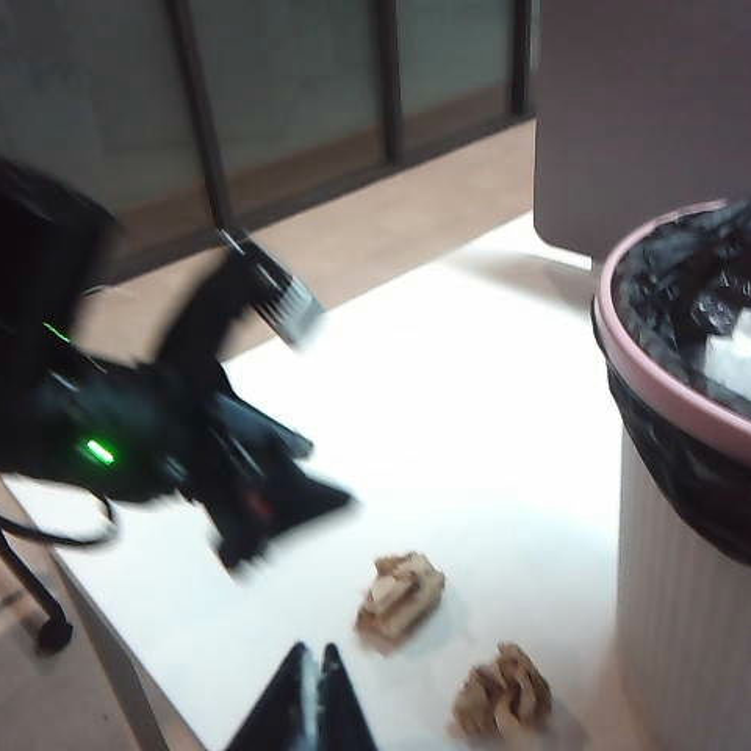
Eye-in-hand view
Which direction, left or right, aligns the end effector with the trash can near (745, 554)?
right
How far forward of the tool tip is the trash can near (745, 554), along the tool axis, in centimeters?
about 13.5 centimeters
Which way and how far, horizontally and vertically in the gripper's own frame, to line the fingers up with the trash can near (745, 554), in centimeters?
right 14.5 centimeters, down 11.7 centimeters
